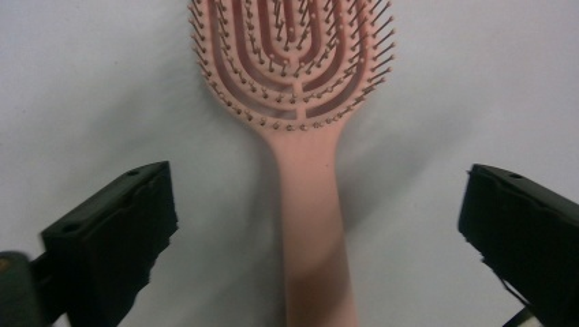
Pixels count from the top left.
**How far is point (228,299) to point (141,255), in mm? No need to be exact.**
71 millimetres

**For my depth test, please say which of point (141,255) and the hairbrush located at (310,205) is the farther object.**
the hairbrush located at (310,205)

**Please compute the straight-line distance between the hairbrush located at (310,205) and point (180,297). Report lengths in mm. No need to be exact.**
78 millimetres

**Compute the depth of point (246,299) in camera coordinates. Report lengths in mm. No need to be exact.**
133 millimetres

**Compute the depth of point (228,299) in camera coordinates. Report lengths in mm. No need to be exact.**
133 millimetres

